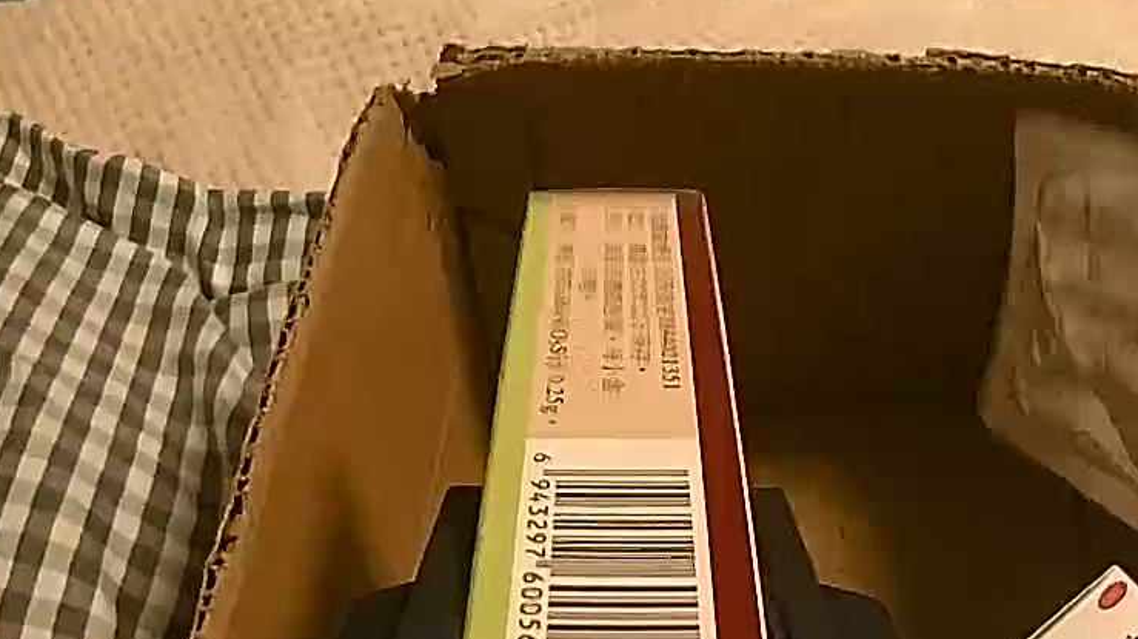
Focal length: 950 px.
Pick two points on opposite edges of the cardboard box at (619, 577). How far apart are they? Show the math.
True size: about 2.9 cm
Endpoints: (473, 577), (758, 577)
Size in pixels = 758 - 473 = 285 px
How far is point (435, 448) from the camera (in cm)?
25.8
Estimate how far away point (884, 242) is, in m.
0.275
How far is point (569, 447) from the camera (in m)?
0.107
